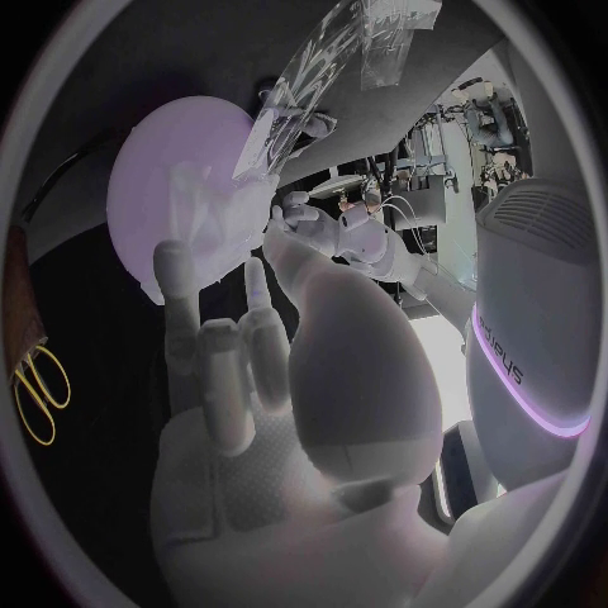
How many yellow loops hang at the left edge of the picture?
Two

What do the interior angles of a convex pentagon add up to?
The interior angles of a convex pentagon add up to 540 degrees.

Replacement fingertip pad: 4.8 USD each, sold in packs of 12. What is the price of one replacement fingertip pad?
Each replacement fingertip pad costs 4.8 USD.

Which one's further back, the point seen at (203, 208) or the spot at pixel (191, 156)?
point seen at (203, 208)

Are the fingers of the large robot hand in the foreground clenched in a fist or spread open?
Spread open

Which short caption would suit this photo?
A robot's pale hand reaches out near a round, lilac-tinted object, seen through a fisheye lens.

